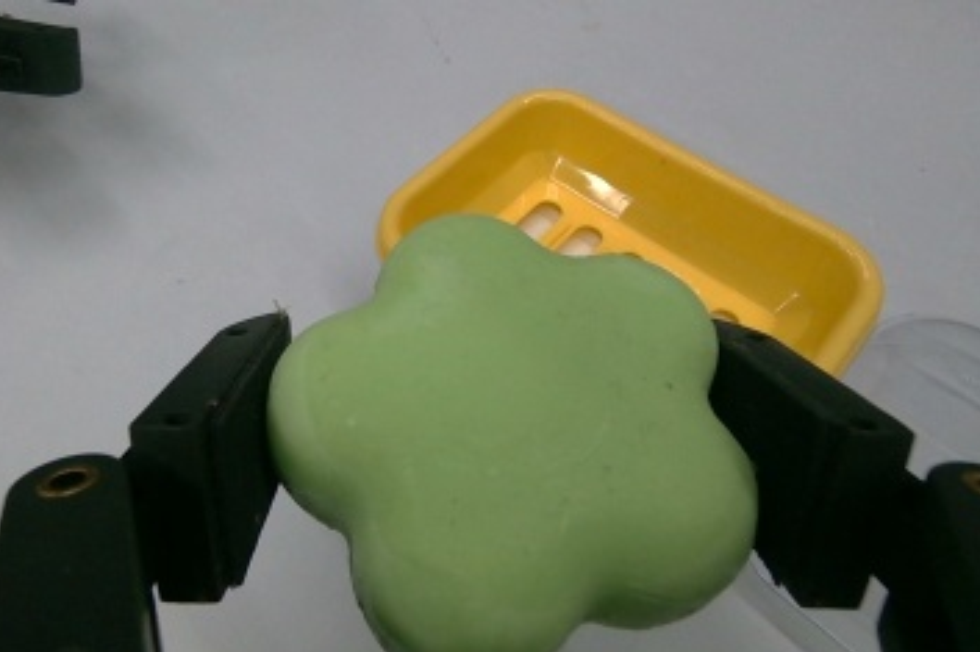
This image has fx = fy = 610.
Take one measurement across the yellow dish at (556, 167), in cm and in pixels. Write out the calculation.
Real size ≈ 13.2 cm
Edge pixels: (433, 162), (881, 281)
Apparent size = sqrt((881 - 433)^2 + (281 - 162)^2) = 464 px
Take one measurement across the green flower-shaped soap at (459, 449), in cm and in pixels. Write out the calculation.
Real size ≈ 5.6 cm
Edge pixels: (297, 501), (712, 369)
Apparent size = sqrt((712 - 297)^2 + (501 - 369)^2) = 435 px
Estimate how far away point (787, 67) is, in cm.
26.0
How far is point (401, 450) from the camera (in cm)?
6.8
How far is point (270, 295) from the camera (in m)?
0.217
